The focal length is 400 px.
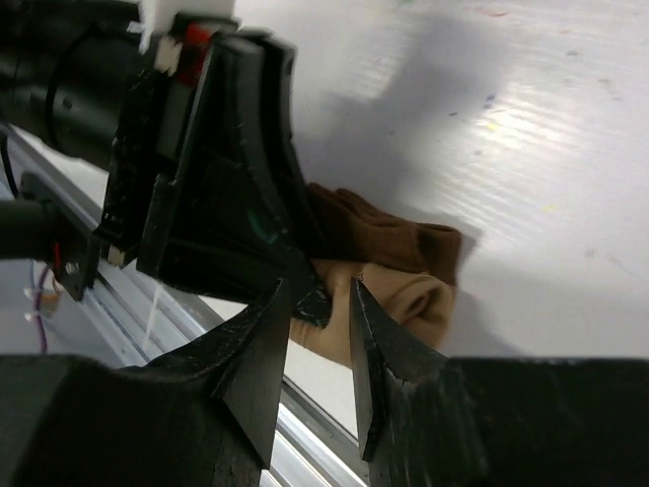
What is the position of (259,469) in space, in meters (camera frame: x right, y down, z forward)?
(-0.017, 0.053, 0.092)

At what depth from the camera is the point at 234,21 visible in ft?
0.518

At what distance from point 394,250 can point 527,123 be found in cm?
7.6

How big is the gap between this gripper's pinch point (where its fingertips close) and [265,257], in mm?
36

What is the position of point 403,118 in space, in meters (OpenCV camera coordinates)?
(0.034, -0.060, 0.194)

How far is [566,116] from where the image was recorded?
153mm

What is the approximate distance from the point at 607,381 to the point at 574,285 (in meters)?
0.139

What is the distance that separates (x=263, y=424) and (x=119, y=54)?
14.3cm

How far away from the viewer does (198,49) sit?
0.128 m

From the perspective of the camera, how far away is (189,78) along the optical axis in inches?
5.22

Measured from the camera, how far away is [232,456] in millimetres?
71

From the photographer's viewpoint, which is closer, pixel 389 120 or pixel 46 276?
pixel 389 120

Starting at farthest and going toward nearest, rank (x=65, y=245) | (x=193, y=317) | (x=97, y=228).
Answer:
(x=65, y=245)
(x=193, y=317)
(x=97, y=228)

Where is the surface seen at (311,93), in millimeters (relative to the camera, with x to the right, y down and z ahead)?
(-12, -84, 227)

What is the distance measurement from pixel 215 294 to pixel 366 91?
0.126 metres

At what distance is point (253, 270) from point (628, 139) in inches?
6.08

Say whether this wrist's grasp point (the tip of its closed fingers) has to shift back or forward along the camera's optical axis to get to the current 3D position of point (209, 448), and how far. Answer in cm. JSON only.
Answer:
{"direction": "back", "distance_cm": 8.7}

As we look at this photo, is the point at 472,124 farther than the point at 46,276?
No

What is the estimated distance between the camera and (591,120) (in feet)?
0.487

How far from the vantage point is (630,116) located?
0.465 ft

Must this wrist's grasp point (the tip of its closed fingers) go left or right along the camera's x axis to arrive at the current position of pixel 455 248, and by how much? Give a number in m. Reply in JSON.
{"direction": "right", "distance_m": 0.060}

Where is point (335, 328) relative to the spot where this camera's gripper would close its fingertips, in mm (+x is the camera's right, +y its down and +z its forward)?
(6, 21, 32)

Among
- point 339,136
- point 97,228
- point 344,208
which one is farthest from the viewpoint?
point 339,136

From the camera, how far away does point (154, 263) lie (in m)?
0.163

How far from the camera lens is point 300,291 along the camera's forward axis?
18.1 centimetres

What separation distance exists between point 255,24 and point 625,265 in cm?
24.1
